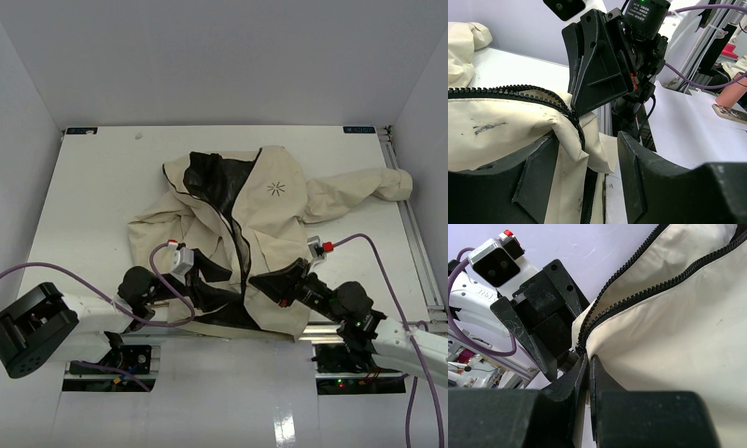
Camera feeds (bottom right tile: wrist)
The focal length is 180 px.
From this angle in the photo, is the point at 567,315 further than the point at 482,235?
No

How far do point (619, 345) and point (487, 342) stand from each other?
0.74 metres

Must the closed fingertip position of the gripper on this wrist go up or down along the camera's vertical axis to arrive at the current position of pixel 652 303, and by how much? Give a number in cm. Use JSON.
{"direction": "up", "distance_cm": 4.4}

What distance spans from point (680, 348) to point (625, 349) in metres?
0.06

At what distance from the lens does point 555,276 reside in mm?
213

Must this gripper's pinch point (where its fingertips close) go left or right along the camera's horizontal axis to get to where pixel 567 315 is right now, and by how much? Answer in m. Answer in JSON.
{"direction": "left", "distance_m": 0.033}

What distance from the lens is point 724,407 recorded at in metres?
0.16

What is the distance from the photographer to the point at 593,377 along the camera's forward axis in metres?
0.10

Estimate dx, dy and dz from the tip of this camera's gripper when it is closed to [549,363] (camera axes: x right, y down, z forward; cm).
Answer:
(-4.5, 0.9, 4.4)

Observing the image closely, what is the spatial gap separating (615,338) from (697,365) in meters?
0.09

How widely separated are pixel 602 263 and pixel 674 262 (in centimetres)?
63.5

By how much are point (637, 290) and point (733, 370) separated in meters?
0.11

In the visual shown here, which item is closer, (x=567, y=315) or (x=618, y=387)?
(x=618, y=387)

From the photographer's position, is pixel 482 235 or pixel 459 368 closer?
pixel 482 235

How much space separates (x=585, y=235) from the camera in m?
0.69

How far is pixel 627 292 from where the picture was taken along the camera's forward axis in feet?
0.52

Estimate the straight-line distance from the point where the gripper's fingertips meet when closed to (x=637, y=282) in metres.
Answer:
0.08

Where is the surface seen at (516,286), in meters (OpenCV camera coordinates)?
(-0.107, -0.069, 0.240)

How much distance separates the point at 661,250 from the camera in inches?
6.23

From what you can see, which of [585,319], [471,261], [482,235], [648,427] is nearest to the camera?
[648,427]

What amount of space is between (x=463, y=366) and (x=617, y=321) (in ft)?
4.63

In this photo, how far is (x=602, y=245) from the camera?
2.360 feet

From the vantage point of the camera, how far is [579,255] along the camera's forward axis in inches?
28.11

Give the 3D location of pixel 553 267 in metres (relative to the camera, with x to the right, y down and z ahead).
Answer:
(-0.052, -0.084, 0.217)

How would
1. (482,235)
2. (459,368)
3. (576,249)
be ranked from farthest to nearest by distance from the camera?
(459,368) > (576,249) > (482,235)

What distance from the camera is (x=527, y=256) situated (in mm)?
667

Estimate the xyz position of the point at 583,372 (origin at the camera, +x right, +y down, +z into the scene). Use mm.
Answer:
(-8, 19, 104)
